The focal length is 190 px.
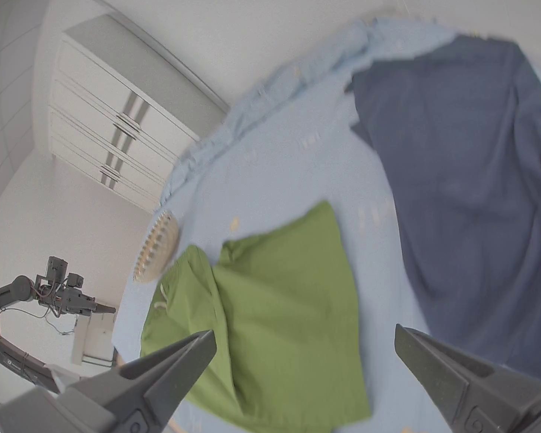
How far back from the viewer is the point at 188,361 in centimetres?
6.5

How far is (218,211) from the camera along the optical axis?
1.735 feet

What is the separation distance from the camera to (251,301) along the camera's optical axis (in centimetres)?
26.5

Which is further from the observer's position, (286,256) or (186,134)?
(186,134)

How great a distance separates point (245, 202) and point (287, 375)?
351mm

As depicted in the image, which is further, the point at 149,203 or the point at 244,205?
the point at 149,203

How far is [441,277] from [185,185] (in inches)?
44.12

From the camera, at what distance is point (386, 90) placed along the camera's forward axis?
0.29 meters

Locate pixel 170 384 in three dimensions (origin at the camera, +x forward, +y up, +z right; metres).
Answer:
(0.050, -0.057, -0.038)

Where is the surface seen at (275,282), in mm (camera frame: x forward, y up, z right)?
(256, -91, 5)

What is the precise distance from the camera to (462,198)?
0.428 feet

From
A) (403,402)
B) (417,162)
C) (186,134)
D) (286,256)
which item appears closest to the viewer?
(403,402)

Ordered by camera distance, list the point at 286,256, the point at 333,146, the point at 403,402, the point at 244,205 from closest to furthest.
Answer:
1. the point at 403,402
2. the point at 286,256
3. the point at 333,146
4. the point at 244,205

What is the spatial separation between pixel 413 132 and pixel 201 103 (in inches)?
70.49

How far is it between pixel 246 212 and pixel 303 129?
0.782 feet

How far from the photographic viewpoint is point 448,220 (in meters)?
0.14

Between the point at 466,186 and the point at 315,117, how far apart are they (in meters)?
0.38

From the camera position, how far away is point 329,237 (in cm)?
23.3

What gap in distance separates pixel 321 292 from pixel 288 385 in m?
0.11

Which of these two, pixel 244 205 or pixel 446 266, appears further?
pixel 244 205

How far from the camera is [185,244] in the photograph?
0.59 metres

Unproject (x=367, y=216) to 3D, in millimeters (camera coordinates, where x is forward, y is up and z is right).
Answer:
(216, 1, 117)

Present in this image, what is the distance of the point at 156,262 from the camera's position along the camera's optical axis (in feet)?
1.77
